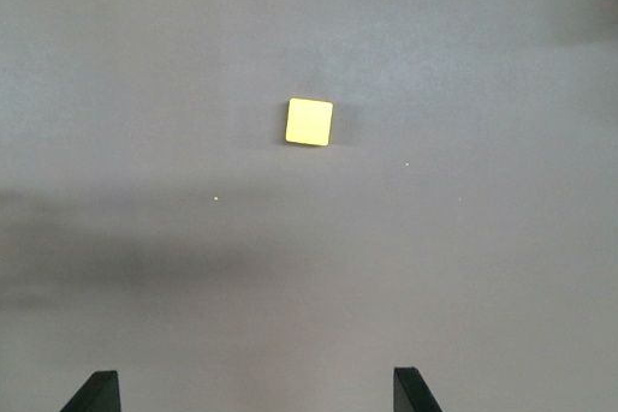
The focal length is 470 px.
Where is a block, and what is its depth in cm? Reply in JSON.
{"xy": [309, 120], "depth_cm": 53.7}
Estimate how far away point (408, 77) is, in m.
0.56
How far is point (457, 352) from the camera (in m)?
0.63
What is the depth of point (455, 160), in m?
0.58
